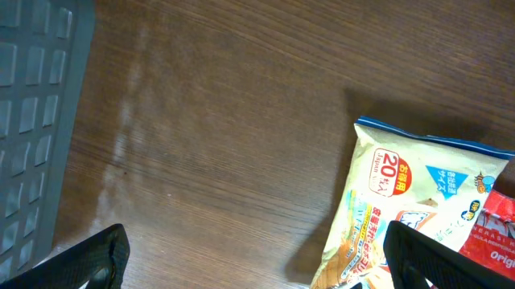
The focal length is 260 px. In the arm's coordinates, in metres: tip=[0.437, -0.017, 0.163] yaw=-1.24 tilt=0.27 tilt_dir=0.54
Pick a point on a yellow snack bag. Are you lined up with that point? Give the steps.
Yellow snack bag: at (421, 177)
Where the gripper would land: (267, 146)
Offset right in the image ≈ 0.129 m
Offset up in the image ≈ -0.015 m
Image right, in the arm's axes = (cos(yaw), sin(yaw)) = (cos(-1.24), sin(-1.24)) = (0.325, -0.946)
Image up, in the arm's axes = (-sin(yaw), cos(yaw)) = (0.946, 0.325)
Move = offset right * image right + offset up * image up = 0.129 * (0.325, -0.946) + (-0.015) * (0.946, 0.325) = (0.028, -0.127) m
Goal = tip + move = (0.437, -0.017) + (0.028, -0.127) = (0.465, -0.144) m
Distance to move = sqrt(0.028^2 + (-0.127)^2) = 0.130 m
Lined up (within 0.02 m)? 0.130 >= 0.02, so no
